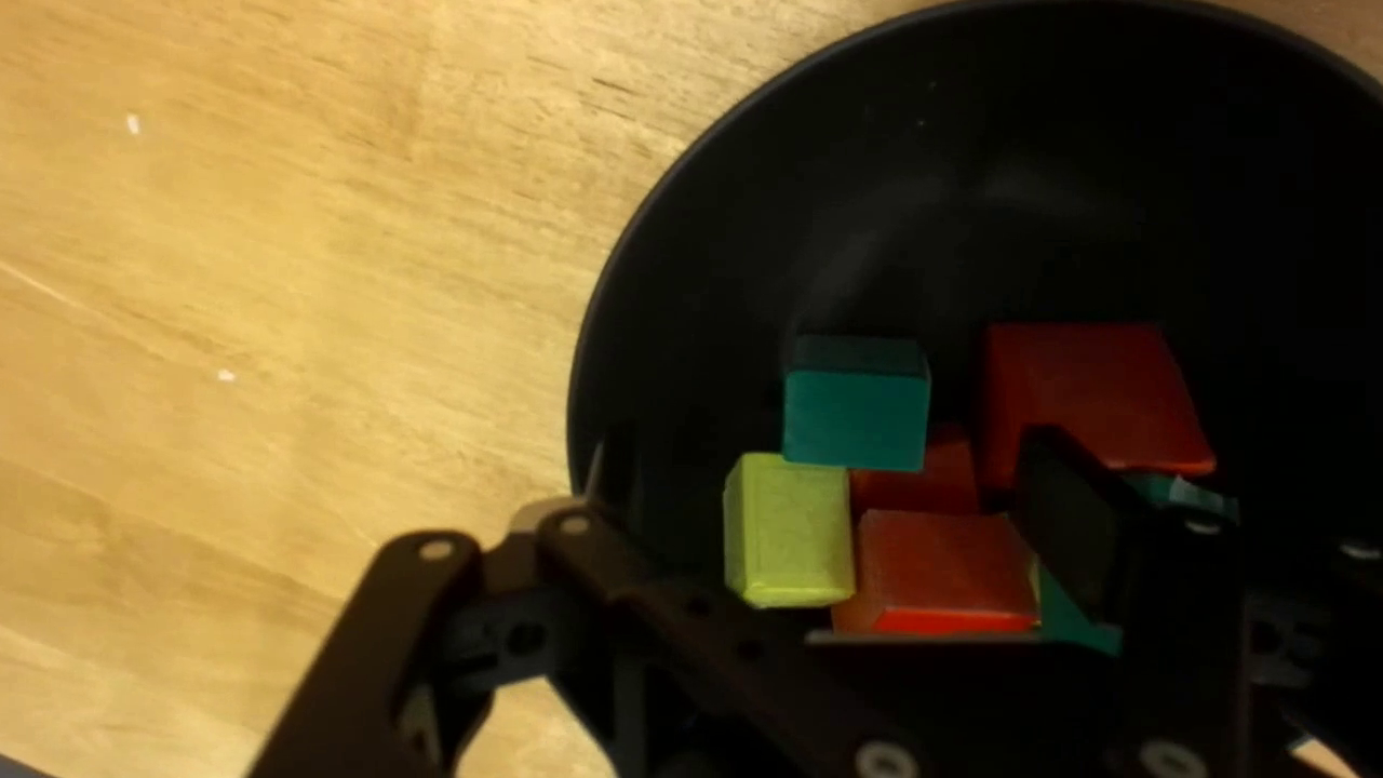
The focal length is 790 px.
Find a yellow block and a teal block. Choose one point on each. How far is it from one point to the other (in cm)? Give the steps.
Yellow block: at (799, 528), depth ≈ 19.0 cm
Teal block: at (857, 420), depth ≈ 18.9 cm
Difference across the image ≈ 2.9 cm
Depth difference = 19.0 − 18.9 = 0.1 cm
Straight-line distance = √(difference across the image² + depth difference²) = √(2.9² + 0.1²) = 2.9 cm
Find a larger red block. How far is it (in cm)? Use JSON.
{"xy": [1098, 396], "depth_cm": 17.8}
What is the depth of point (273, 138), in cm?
22.4
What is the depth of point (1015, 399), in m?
0.184
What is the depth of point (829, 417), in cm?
18.9
